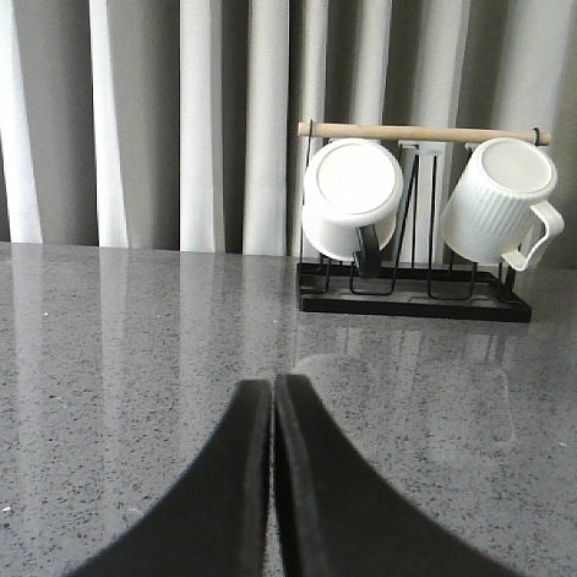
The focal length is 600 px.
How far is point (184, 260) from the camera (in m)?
0.726
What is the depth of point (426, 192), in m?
0.682
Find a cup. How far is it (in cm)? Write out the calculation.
Location: (507, 183)
Edge pixels: (480, 263), (539, 150)
Size in pixels = √((539 − 480)² + (263 − 150)²) = 127 px
Physical size ≈ 11.4 cm
Distance from the camera = focal length × physical size ÷ size in pixels = 600 × 11.4 ÷ 127 = 53.9 cm
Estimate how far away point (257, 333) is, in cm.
51.8
